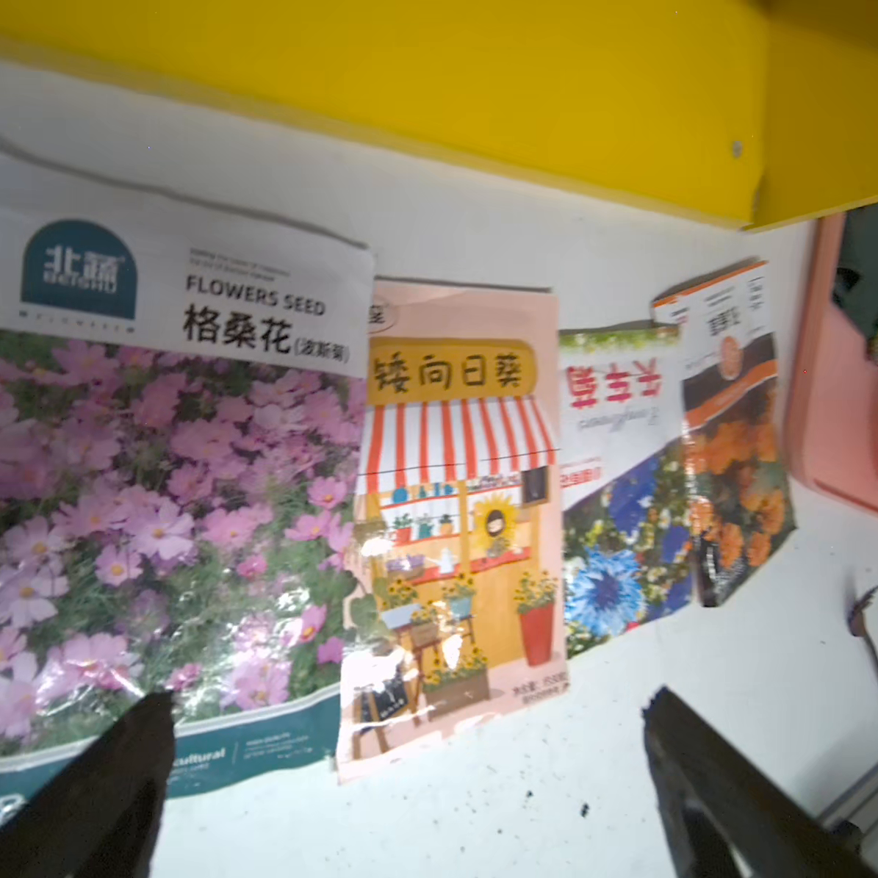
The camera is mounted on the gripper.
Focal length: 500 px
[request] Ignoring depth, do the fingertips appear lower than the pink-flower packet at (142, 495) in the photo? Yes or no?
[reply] Yes.
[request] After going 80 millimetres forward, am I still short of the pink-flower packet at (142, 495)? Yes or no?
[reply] no
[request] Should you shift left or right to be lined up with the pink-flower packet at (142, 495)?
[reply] Left.
